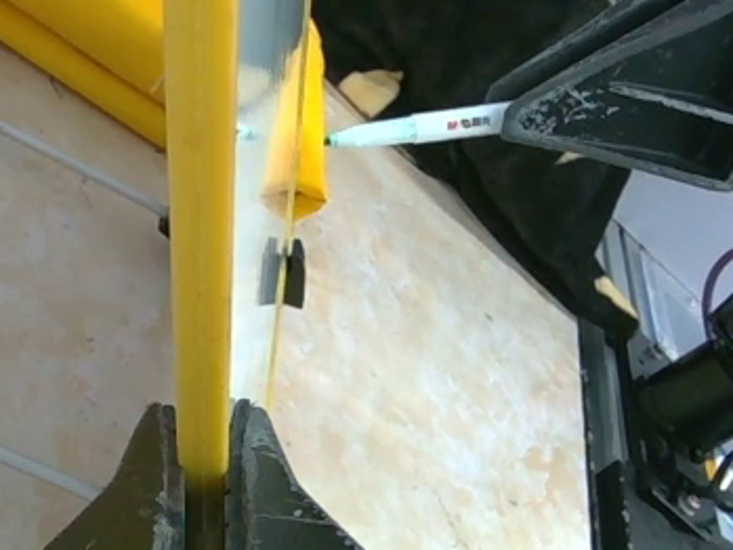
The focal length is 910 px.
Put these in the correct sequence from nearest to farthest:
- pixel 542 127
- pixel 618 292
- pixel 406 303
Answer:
pixel 542 127 → pixel 406 303 → pixel 618 292

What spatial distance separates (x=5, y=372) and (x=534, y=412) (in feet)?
1.132

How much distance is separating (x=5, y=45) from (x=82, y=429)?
199 mm

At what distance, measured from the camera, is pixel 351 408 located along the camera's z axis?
1.378 feet

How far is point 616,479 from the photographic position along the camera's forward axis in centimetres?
55.8

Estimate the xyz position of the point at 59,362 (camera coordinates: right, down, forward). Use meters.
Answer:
(-0.108, 0.031, 0.306)

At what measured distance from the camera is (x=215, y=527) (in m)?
0.090

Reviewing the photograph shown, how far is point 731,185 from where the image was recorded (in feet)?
1.075

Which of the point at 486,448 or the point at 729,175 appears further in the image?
the point at 486,448

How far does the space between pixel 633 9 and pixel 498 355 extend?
281 mm

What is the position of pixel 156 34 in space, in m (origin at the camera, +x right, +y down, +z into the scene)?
(-0.096, -0.109, 0.404)

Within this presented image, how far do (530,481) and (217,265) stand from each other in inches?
17.13

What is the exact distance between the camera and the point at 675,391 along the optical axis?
0.638m

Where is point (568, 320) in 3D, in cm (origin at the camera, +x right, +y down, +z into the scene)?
(14.1, 3.3, 68.7)

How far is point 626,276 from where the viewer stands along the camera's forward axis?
0.845 m

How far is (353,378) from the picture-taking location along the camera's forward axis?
43.7 cm

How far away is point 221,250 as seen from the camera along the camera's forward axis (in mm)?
87

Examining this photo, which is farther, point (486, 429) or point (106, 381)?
point (486, 429)

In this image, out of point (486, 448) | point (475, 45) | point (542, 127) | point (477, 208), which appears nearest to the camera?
point (542, 127)

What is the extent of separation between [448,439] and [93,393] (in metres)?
0.211

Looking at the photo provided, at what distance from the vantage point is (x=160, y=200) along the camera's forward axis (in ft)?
1.340

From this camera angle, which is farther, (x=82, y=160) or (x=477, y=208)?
(x=477, y=208)

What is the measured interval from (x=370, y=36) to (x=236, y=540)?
0.589m
